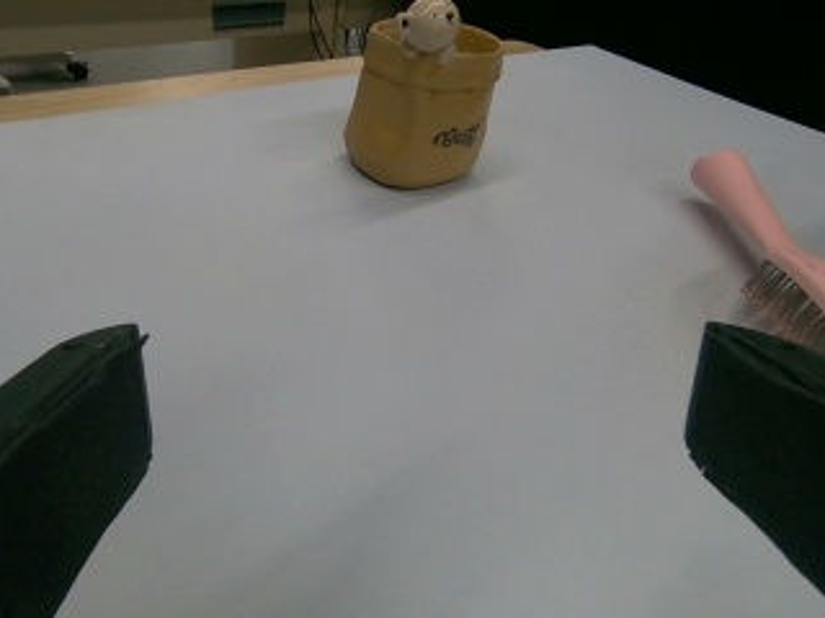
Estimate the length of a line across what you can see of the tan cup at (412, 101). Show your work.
Real size: about 7.7 cm
Endpoints: (356, 87), (486, 120)
Size in pixels = sqrt((486 - 356)^2 + (120 - 87)^2) = 134 px
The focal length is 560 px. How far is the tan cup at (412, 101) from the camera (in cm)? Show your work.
Distance from the camera = focal length * real size / size in pixels = 560 * 7.7 / 134 = 32.2 cm
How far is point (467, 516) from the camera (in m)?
0.174
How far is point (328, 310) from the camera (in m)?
0.241
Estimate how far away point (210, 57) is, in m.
2.152
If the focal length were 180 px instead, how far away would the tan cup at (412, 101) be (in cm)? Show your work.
Distance from the camera = focal length * real size / size in pixels = 180 * 7.7 / 134 = 10.3 cm
